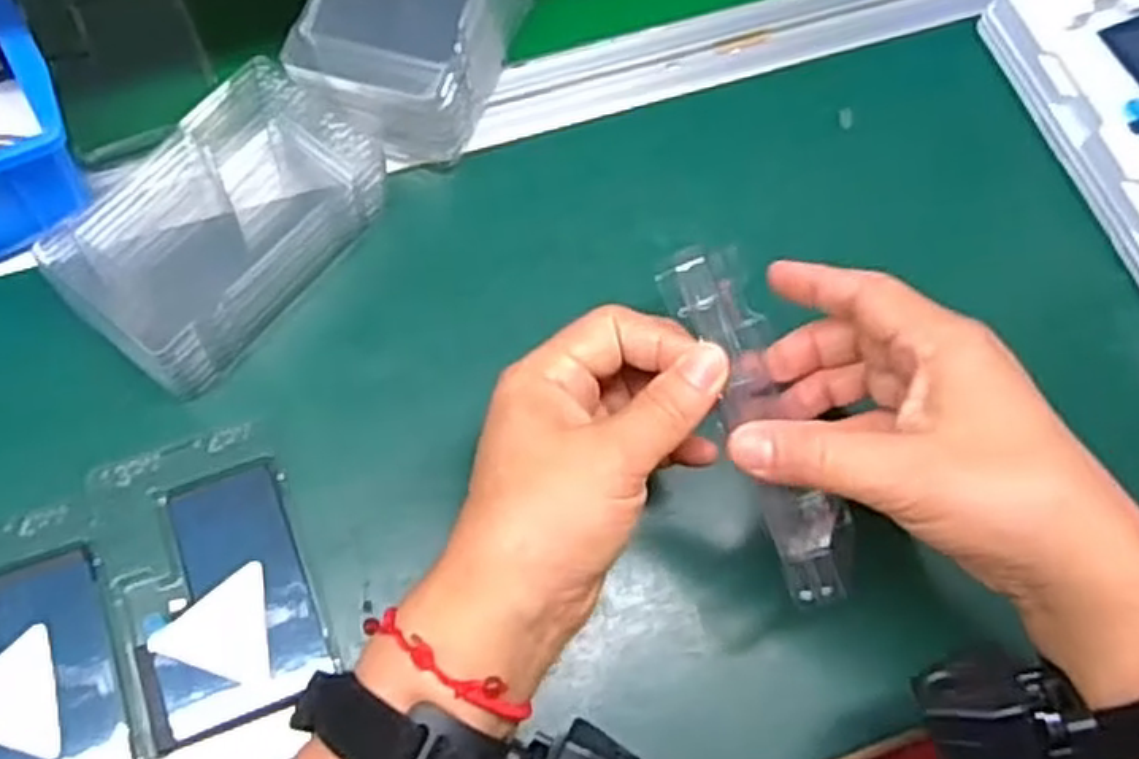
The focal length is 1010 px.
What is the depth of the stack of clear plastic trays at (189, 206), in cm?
42.4
